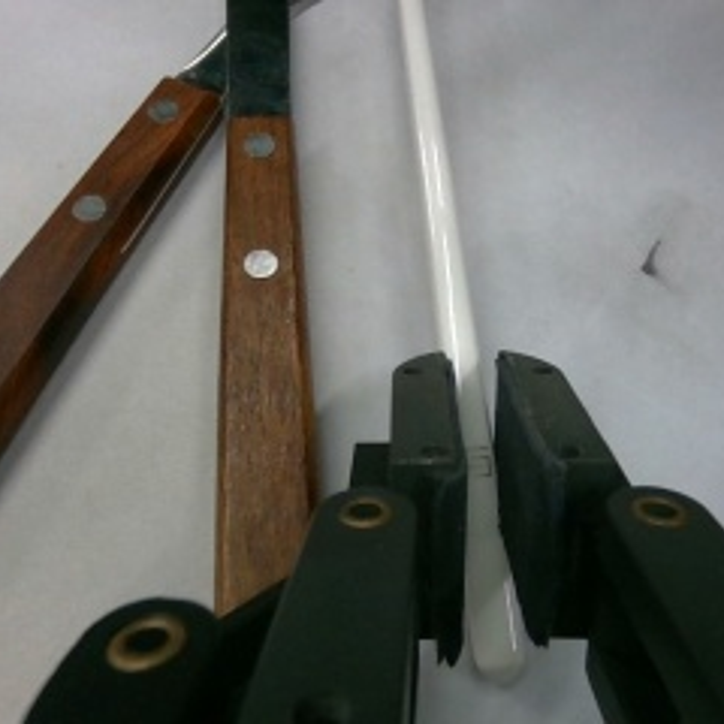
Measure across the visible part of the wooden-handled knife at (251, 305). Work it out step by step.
True size: about 1.4 cm
Endpoints: (221, 305), (303, 306)
Size in the image = sqrt((303 - 221)^2 + (306 - 305)^2) = 82 px
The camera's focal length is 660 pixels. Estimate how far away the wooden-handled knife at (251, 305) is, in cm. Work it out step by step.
Distance from the camera = focal length * true size / size in the image = 660 * 1.4 / 82 = 11.3 cm
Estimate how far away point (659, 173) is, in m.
0.144
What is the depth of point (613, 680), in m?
0.069
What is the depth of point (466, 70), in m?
0.155
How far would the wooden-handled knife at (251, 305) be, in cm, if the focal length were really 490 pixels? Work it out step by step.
Distance from the camera = focal length * true size / size in the image = 490 * 1.4 / 82 = 8.4 cm
